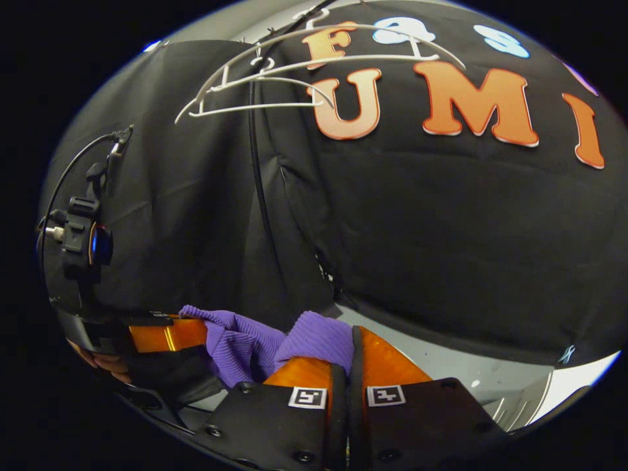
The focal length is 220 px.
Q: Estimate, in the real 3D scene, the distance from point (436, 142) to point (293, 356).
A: 67.4 centimetres
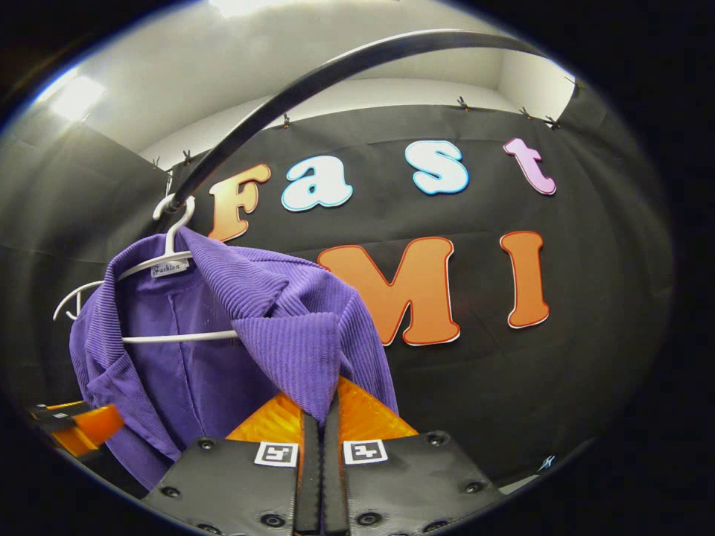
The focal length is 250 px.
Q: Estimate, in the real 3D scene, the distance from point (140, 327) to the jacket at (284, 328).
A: 24.2 centimetres
